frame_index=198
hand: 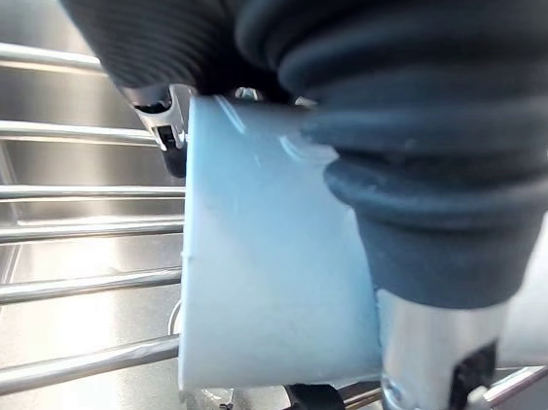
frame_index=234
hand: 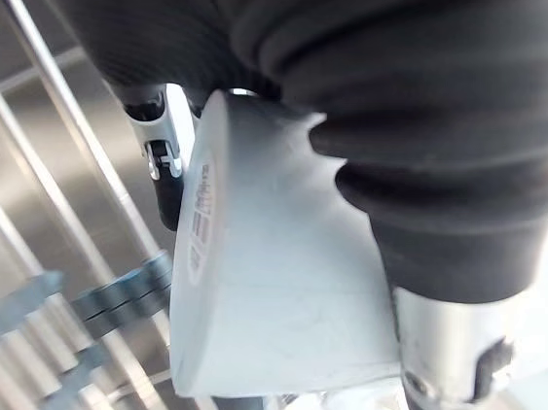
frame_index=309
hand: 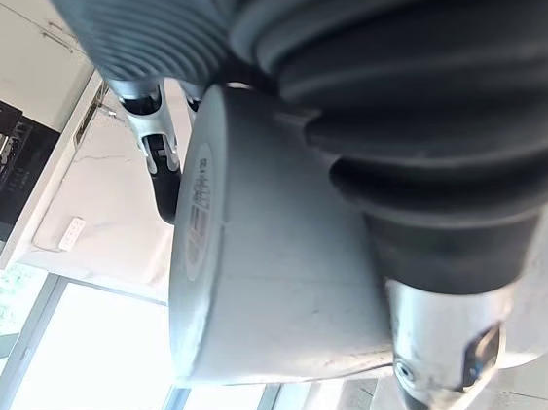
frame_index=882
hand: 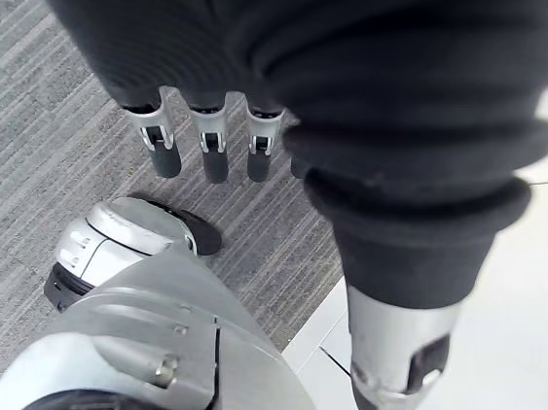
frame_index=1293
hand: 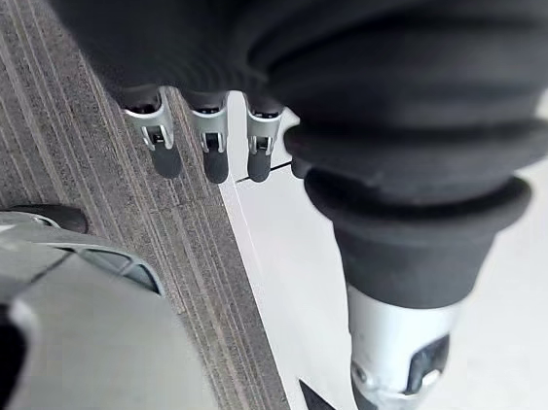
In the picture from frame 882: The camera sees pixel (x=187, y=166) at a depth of 22 inches.
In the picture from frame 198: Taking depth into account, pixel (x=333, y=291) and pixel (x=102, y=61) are 3 inches apart.
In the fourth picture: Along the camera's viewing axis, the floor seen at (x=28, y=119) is 20 inches out.
